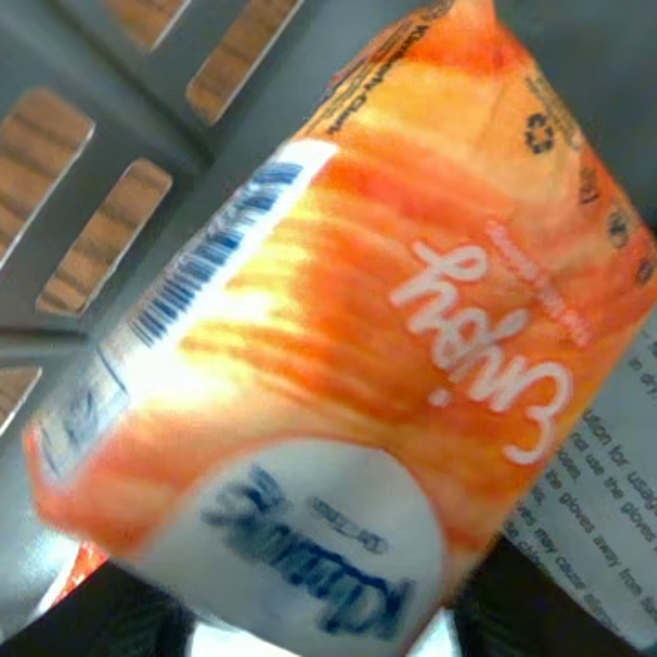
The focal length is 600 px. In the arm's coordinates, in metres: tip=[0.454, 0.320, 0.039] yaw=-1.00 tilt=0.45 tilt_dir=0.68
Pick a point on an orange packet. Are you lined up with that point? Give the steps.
Orange packet: at (292, 446)
Spot straight below the gripper: (308, 539)
Offset right in the picture ≈ 0.000 m
Offset up in the picture ≈ 0.022 m
Picture right, in the arm's axes = (cos(yaw), sin(yaw)) = (cos(-1.00), sin(-1.00)) = (0.540, -0.841)
Picture up, in the arm's axes = (-sin(yaw), cos(yaw)) = (0.841, 0.540)
Move = offset right × picture right + offset up × picture up = 0.000 × (0.540, -0.841) + 0.022 × (0.841, 0.540) = (0.019, 0.012) m
Goal = tip + move = (0.454, 0.320) + (0.019, 0.012) = (0.473, 0.332) m
Distance to move = √(0.019² + 0.012²) = 0.022 m
Lined up (within 0.02 m)? 0.022 ≥ 0.02, so no
